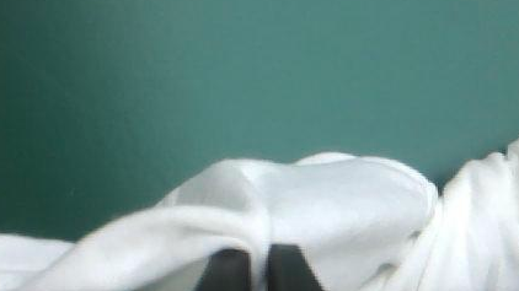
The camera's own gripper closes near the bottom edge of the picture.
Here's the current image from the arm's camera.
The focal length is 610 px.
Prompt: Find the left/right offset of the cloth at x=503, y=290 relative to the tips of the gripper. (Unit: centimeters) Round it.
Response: right 11

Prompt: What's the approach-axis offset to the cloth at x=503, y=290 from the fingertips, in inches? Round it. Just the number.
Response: 5

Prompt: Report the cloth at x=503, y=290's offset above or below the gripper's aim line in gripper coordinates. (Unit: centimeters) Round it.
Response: down 9

